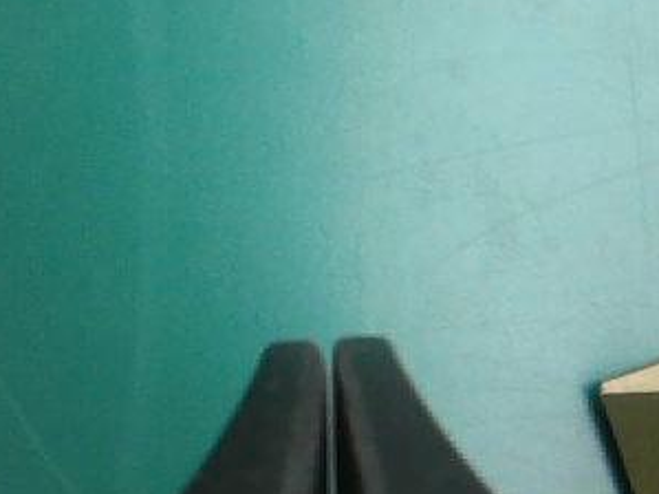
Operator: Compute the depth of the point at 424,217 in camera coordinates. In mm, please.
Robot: Roughly 339 millimeters from the viewpoint.
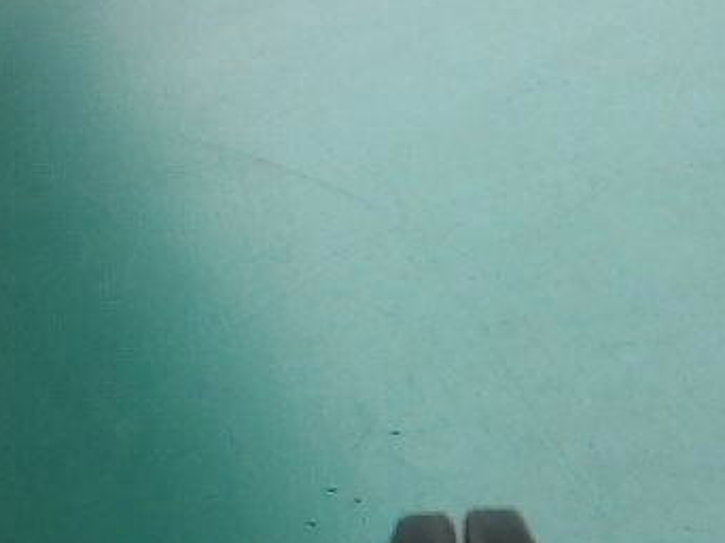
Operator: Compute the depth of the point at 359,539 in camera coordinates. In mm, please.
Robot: Roughly 344 millimeters from the viewpoint.
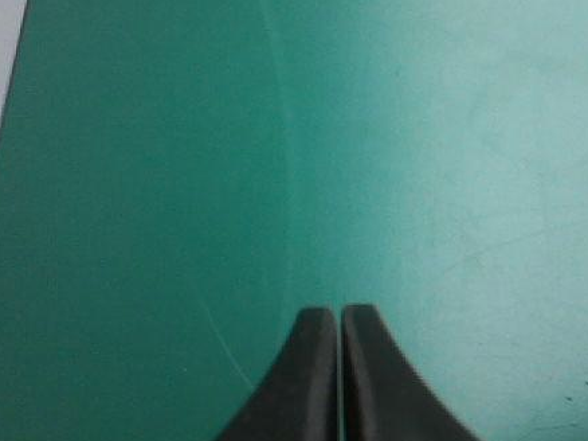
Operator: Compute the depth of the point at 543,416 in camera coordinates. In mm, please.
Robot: Roughly 368 millimeters from the viewpoint.
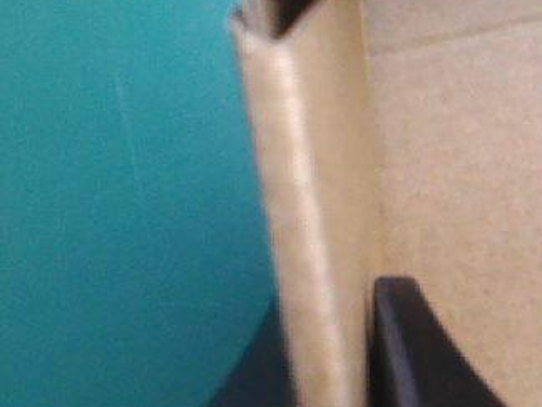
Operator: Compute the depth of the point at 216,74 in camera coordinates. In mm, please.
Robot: Roughly 283 millimeters from the viewpoint.
